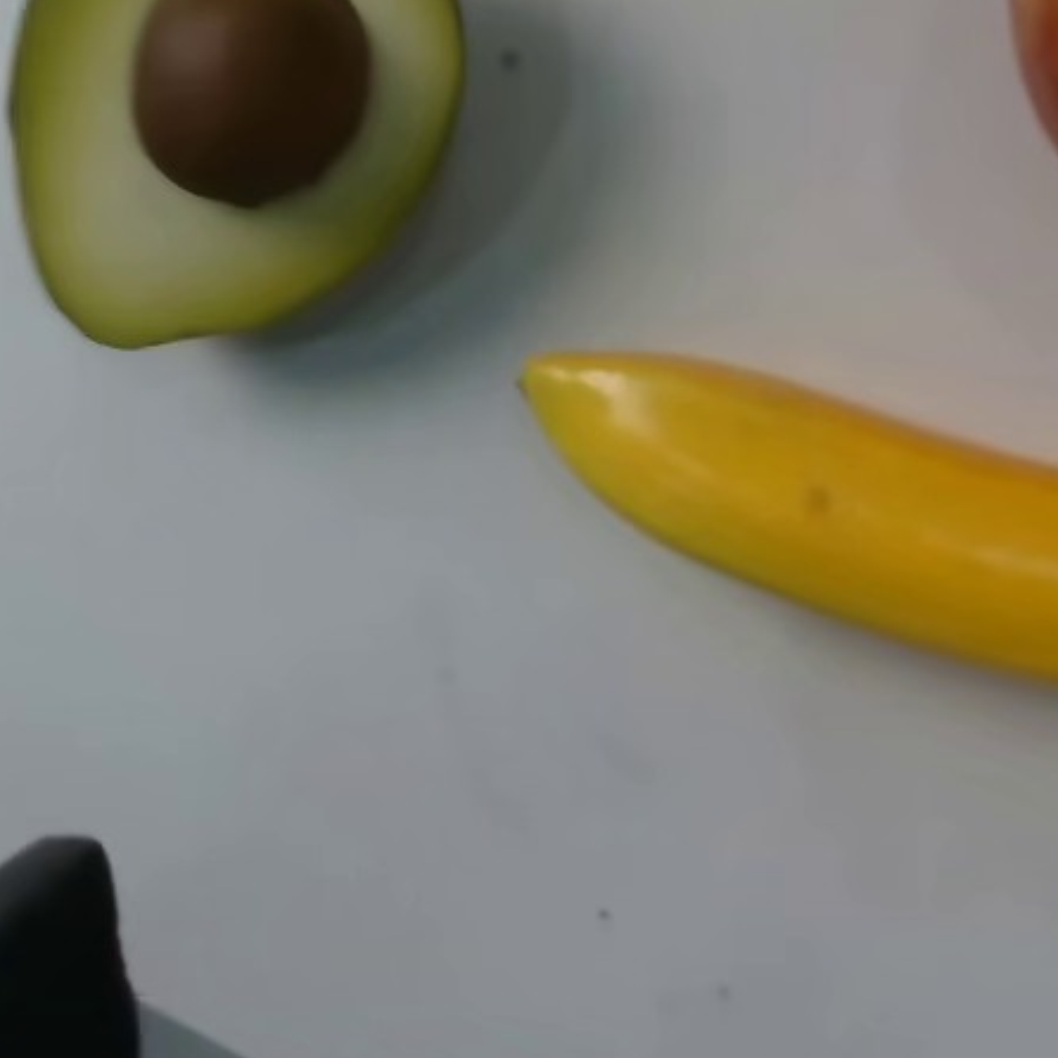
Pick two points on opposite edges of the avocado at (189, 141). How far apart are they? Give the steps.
Real span ~ 6.5 cm
Edge pixels: (13, 141), (447, 141)
Apparent span = 447 - 13 = 434 px
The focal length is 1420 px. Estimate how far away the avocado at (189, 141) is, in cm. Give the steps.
Distance from the camera = focal length * real span / apparent span = 1420 * 6.5 / 434 = 21.3 cm
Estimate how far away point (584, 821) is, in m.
0.269
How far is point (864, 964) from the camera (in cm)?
26.8
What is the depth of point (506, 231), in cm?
25.2
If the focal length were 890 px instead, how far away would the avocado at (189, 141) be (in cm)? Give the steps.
Distance from the camera = focal length * real span / apparent span = 890 * 6.5 / 434 = 13.3 cm
